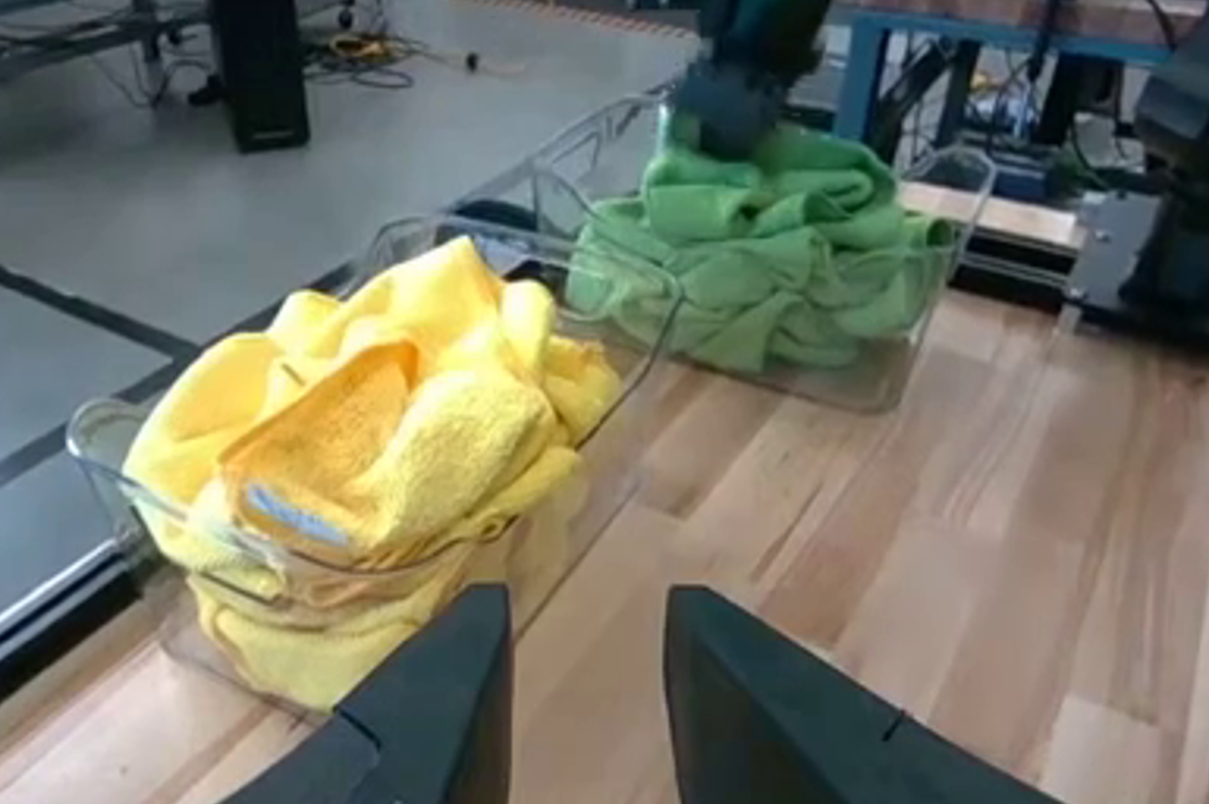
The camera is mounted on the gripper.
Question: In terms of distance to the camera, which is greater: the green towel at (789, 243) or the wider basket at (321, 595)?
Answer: The green towel, I'd say.

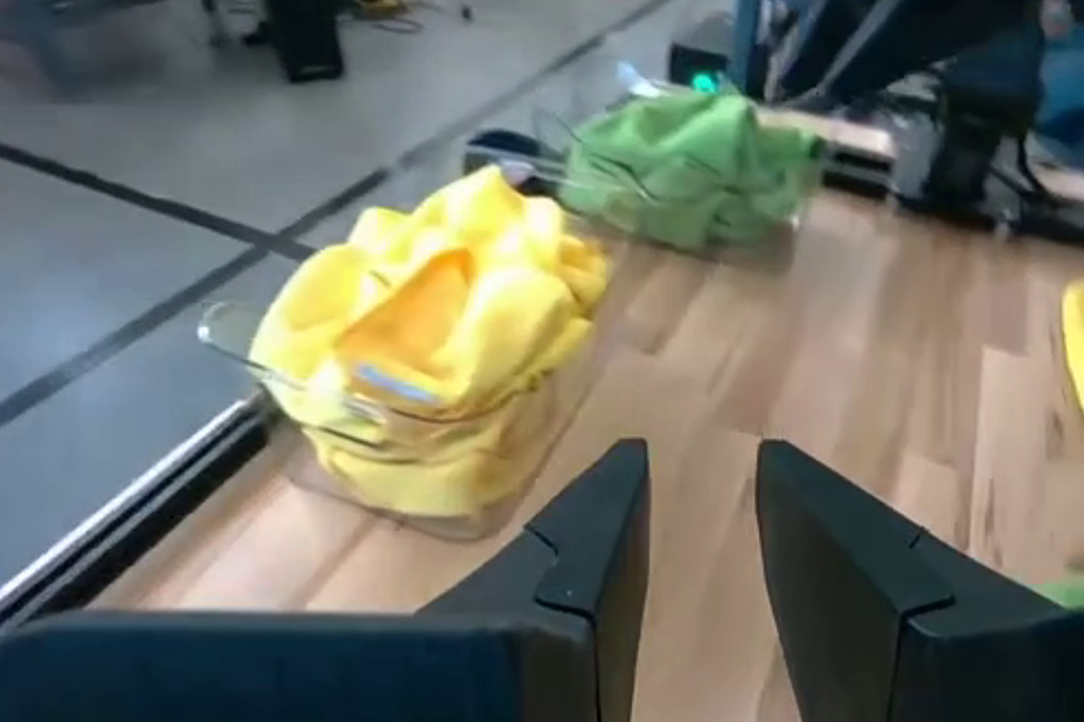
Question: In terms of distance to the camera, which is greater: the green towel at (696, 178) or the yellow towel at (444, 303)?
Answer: The green towel, I'd say.

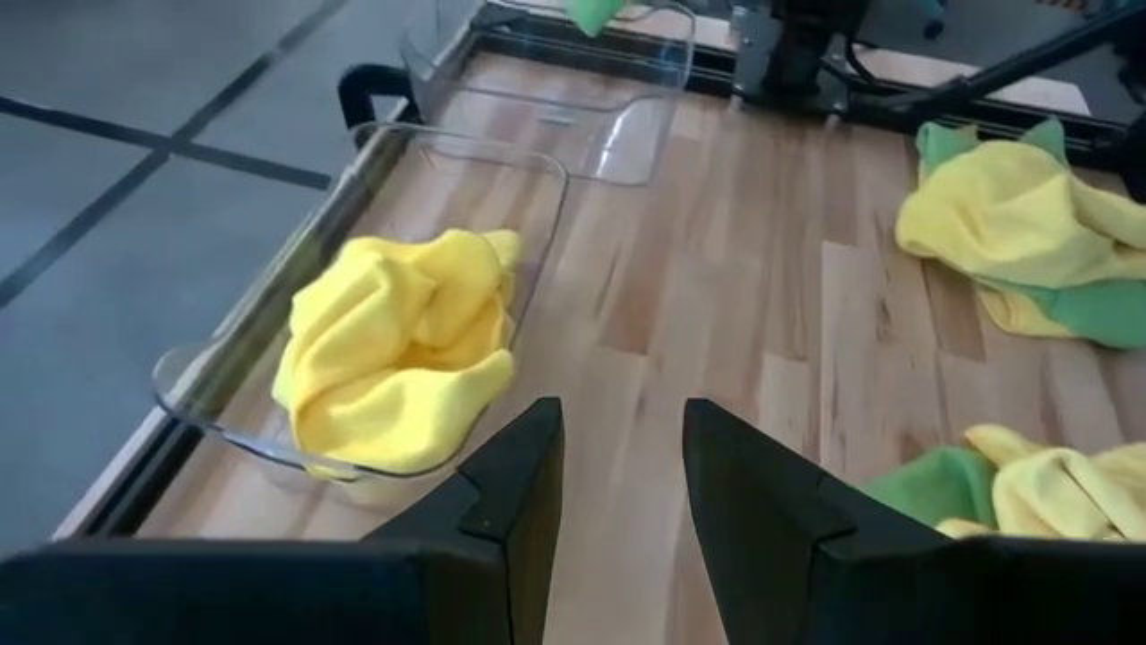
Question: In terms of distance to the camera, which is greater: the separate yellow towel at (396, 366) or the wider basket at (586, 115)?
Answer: The wider basket, I'd say.

